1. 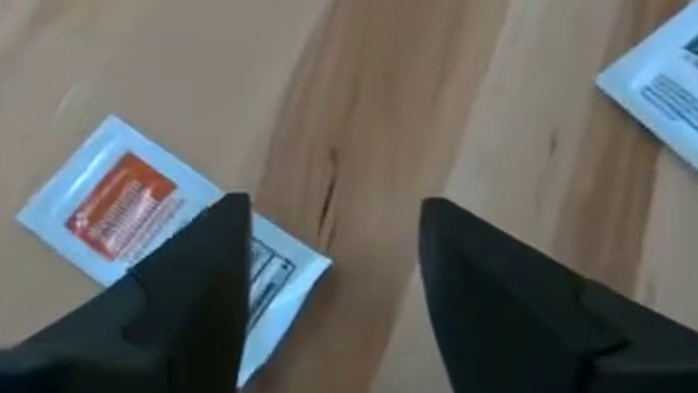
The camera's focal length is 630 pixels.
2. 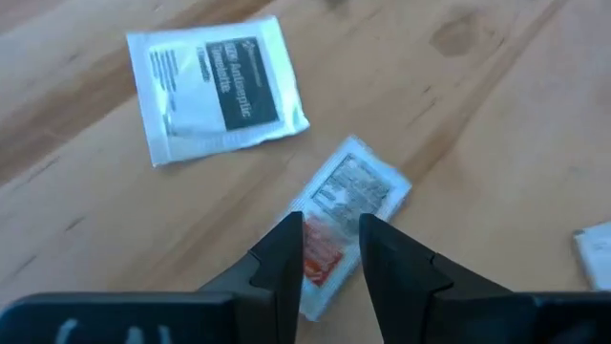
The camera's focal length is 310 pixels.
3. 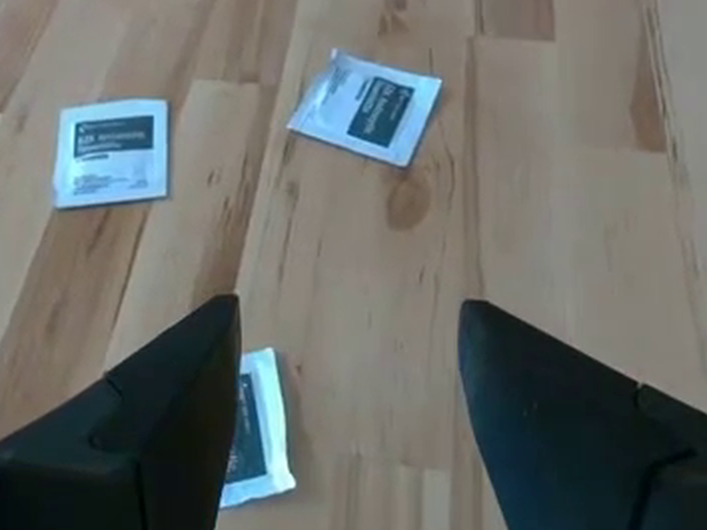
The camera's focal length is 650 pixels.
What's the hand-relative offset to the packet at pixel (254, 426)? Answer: 2.8 centimetres to the left; 9.3 centimetres down; 9.6 centimetres forward.
